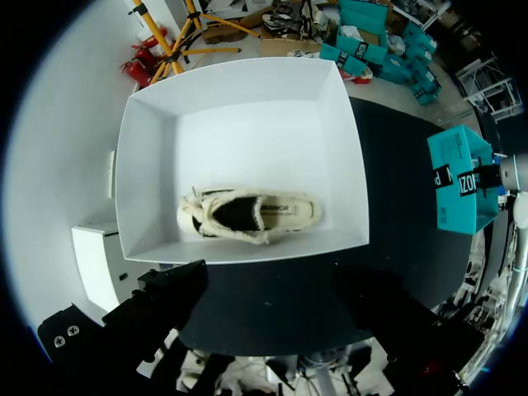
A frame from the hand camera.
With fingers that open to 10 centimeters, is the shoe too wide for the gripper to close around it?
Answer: nope
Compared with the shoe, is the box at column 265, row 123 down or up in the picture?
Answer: up
